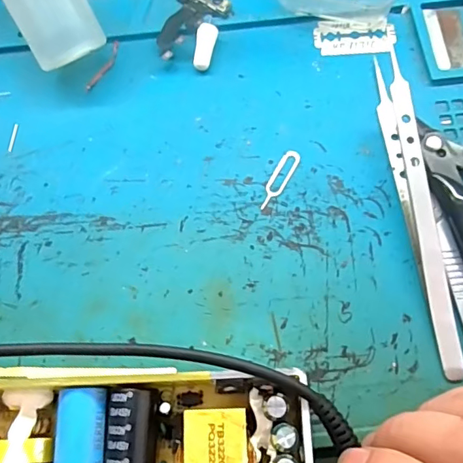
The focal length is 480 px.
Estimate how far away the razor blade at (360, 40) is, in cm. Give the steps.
Edges: (313, 38), (396, 38)
Actual size ~ 4.4 cm
Size in the image = 396 - 313 = 83 px
Depth = focal length * actual size / size in the image = 480 * 4.4 / 83 = 25.4 cm
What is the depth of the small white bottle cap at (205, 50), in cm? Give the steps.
Edges: (210, 23), (197, 71)
Actual size ~ 2.5 cm
Size in the image = sqrt((210 - 197)**2 + (71 - 23)**2) = 50 px
Depth = focal length * actual size / size in the image = 480 * 2.5 / 50 = 24.0 cm
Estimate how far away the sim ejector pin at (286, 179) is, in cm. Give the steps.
Edges: (296, 151), (260, 210)
Actual size ~ 3.3 cm
Size in the image = sqrt((296 - 260)**2 + (210 - 151)**2) = 69 px
Depth = focal length * actual size / size in the image = 480 * 3.3 / 69 = 23.0 cm
